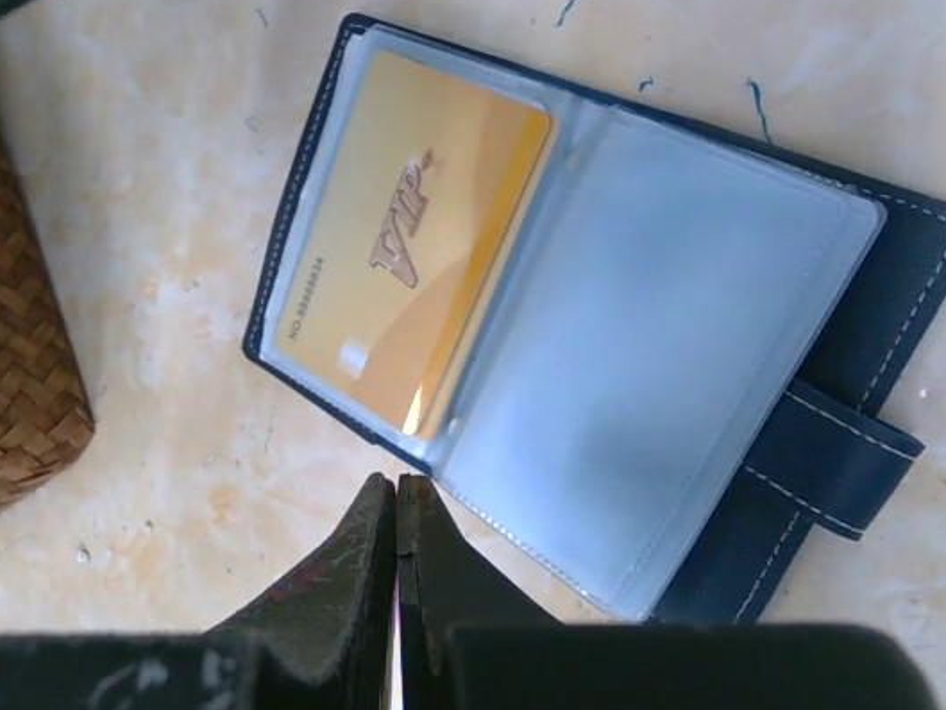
The true width of the card holder near (576, 464) is ten centimetres.
Taking its longest dimension, the card holder near (576, 464) measures about seventeen centimetres.
The distance between the lens and the card holder near (576, 464) is seventeen centimetres.
End to end, the gold credit card near (446, 142) spans about eight centimetres.
